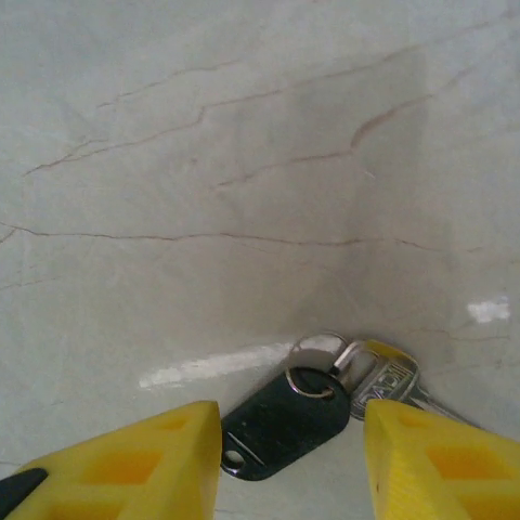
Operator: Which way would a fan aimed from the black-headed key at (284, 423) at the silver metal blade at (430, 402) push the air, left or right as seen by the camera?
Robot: Right.
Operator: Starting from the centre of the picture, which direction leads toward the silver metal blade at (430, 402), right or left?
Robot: Right.
